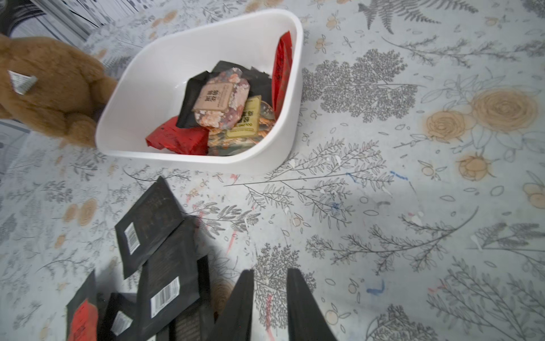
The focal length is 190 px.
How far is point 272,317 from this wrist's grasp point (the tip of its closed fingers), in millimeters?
91

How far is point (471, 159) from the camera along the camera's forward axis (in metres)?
0.15

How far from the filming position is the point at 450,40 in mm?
192

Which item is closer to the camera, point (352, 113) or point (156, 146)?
point (352, 113)

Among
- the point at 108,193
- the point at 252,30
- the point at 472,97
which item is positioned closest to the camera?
the point at 472,97

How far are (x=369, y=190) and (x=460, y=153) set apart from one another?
76 millimetres

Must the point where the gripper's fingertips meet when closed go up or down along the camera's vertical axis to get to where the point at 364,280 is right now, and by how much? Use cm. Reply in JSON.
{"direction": "down", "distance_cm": 2.9}

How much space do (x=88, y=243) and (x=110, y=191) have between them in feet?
0.23

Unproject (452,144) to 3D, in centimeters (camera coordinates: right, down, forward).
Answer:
(15.3, -2.1, 16.0)

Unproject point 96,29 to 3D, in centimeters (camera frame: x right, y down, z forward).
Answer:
(-51.3, -38.6, 56.1)

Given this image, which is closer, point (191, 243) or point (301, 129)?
point (191, 243)

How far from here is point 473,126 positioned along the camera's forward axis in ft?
0.52

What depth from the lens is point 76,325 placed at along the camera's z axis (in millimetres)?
210

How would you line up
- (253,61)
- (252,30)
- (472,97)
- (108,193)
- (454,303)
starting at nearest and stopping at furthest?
(454,303) < (472,97) < (252,30) < (253,61) < (108,193)

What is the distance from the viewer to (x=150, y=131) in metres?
0.29

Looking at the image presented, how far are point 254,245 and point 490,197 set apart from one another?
0.19m

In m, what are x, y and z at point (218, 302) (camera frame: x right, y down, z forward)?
(-0.048, 0.114, 0.178)

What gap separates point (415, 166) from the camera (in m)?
0.16

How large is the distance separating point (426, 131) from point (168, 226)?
276mm

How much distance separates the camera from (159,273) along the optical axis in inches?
7.42

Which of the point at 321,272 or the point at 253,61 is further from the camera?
the point at 253,61

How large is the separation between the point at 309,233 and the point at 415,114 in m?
0.14

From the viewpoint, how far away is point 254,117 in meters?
0.21

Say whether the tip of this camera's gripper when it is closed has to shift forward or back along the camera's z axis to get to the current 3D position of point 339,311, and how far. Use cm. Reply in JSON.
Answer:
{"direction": "forward", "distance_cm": 5.2}

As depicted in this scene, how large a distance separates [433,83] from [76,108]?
0.50m

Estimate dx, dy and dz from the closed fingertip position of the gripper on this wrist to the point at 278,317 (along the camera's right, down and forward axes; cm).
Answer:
(0.6, 6.3, 6.3)

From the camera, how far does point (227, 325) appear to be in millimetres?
61
